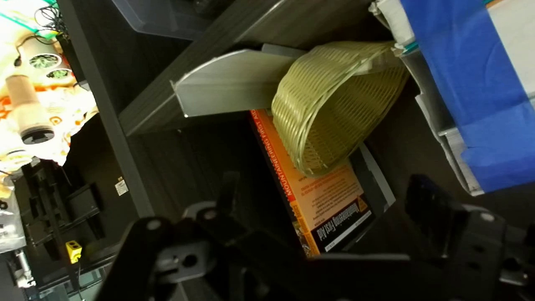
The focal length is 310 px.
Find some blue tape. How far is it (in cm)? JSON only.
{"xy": [457, 38], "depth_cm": 22.8}
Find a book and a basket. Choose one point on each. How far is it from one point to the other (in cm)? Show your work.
Book: at (327, 203), depth ≈ 37.3 cm
Basket: at (342, 77), depth ≈ 24.7 cm
Difference in the image plane ≈ 12.3 cm
Depth difference = 37.3 - 24.7 = 12.6 cm
Straight-line distance = sqrt(difference in the image plane^2 + depth difference^2) = sqrt(12.3^2 + 12.6^2) = 17.6 cm
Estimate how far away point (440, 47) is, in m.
0.237
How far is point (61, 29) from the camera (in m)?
0.820
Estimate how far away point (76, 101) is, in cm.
118.1
